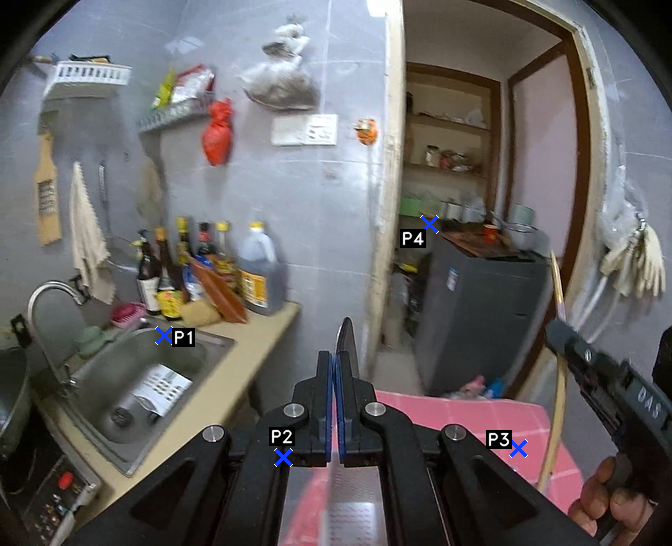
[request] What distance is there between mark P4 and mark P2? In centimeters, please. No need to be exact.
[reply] 199 cm.
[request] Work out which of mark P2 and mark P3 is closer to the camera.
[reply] Mark P2.
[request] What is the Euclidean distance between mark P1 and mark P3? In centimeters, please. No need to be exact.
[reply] 88 cm.
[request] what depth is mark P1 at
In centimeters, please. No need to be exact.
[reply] 62 cm.
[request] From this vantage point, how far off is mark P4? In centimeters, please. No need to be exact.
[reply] 182 cm.
